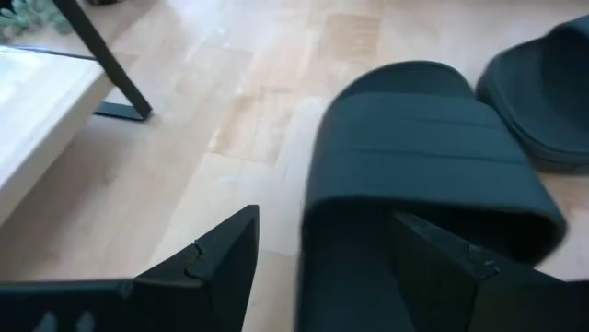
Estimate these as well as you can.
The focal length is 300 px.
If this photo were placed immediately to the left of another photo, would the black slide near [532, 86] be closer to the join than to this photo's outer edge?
yes
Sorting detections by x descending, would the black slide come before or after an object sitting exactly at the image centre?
before
